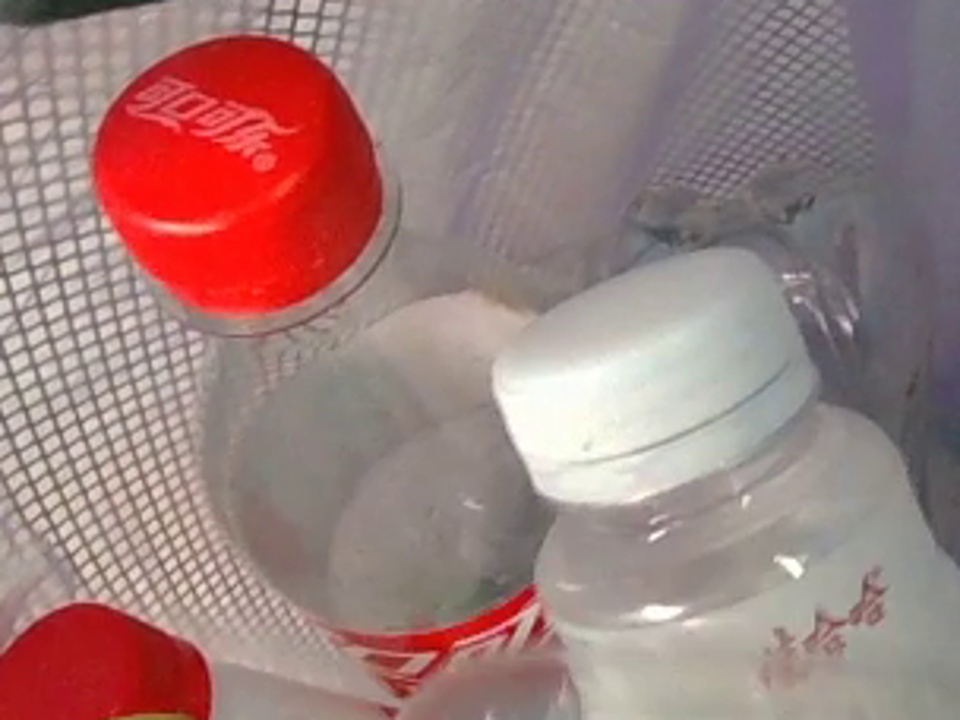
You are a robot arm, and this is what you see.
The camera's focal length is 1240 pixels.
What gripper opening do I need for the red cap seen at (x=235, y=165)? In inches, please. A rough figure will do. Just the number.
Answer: 1
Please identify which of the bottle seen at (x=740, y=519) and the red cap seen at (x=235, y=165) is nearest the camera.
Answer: red cap
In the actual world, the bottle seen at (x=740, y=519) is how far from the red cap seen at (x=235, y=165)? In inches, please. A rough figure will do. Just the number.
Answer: 3
